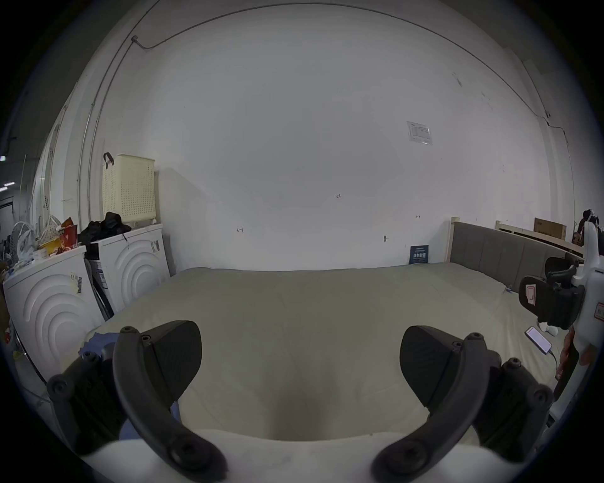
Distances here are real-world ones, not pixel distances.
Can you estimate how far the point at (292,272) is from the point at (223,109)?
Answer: 124.3 cm
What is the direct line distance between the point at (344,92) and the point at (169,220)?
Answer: 159.1 cm
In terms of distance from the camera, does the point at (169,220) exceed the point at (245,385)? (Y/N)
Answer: Y
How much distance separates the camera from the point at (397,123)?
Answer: 96.6 cm
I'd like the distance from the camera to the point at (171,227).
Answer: 112.9 cm
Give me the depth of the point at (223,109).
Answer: 95.4 cm
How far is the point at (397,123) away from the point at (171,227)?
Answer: 183.5 cm
